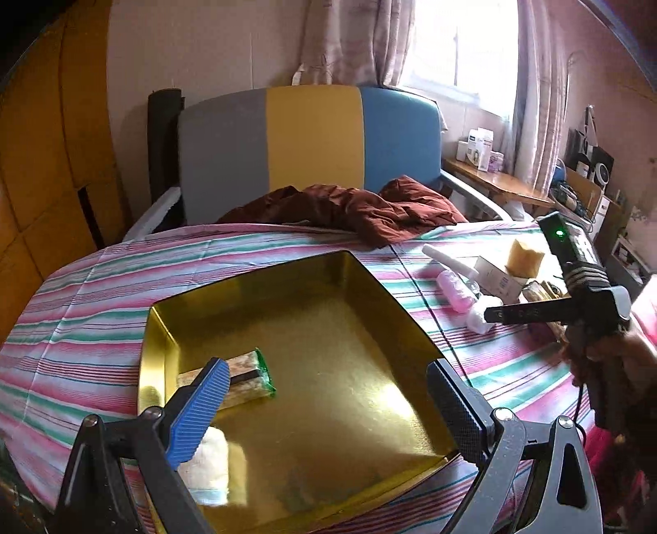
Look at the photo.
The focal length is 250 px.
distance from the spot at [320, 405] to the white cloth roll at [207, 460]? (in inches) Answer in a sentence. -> The segment joining the spot at [320, 405] and the white cloth roll at [207, 460] has a length of 4.8 in.
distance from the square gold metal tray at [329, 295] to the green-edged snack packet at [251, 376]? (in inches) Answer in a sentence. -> The segment joining the square gold metal tray at [329, 295] and the green-edged snack packet at [251, 376] has a length of 6.3 in.
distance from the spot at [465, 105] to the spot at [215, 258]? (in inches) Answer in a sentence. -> The segment joining the spot at [465, 105] and the spot at [215, 258] has a length of 63.5 in.
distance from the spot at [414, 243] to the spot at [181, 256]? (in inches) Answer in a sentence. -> The segment joining the spot at [414, 243] and the spot at [181, 256] has a length of 18.2 in.
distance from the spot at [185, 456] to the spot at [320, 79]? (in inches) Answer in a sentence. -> The segment joining the spot at [185, 456] and the spot at [320, 79] has a length of 50.8 in.
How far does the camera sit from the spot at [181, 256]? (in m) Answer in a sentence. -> Along the camera's viewing axis, the spot at [181, 256] is 0.436 m out.
